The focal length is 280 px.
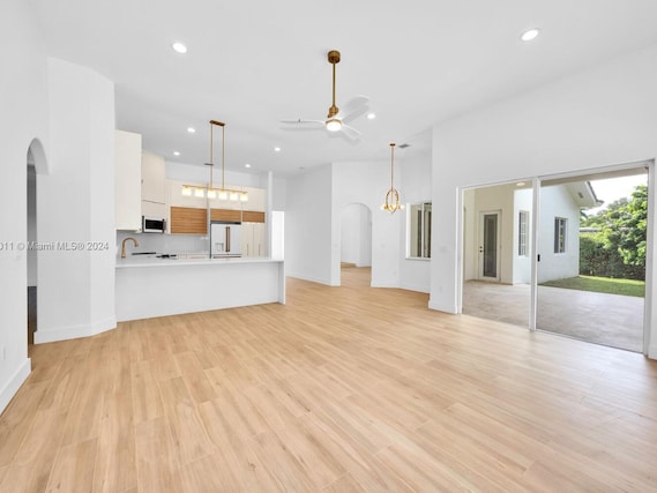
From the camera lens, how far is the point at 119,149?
13.2 ft

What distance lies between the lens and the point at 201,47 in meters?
3.07

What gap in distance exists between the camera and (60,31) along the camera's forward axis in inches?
115

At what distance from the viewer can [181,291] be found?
15.6 feet

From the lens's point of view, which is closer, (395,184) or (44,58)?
(44,58)

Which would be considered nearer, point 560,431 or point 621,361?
point 560,431

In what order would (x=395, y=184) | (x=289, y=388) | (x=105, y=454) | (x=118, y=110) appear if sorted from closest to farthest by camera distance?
(x=105, y=454) → (x=289, y=388) → (x=118, y=110) → (x=395, y=184)

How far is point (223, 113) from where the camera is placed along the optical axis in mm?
4703

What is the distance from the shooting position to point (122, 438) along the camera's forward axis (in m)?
1.79

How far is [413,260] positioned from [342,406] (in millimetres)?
5753

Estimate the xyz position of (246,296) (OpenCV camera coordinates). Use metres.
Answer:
(-1.58, 0.96, 5.39)

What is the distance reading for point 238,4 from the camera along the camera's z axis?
8.19 feet

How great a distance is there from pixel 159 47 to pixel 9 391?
3.52 meters

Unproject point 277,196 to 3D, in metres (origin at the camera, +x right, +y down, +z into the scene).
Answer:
(-1.78, -1.75, 9.82)

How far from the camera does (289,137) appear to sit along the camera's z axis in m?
5.87

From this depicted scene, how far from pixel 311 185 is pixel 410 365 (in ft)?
22.1

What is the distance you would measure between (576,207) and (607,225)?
25.1 inches

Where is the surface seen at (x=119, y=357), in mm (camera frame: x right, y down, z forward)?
(-2247, 1196, 3014)

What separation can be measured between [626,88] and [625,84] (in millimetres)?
43

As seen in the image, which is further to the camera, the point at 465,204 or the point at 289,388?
the point at 465,204

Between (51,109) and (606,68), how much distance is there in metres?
6.69

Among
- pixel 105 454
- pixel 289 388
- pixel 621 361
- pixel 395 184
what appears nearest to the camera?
pixel 105 454

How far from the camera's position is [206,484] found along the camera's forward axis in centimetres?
144
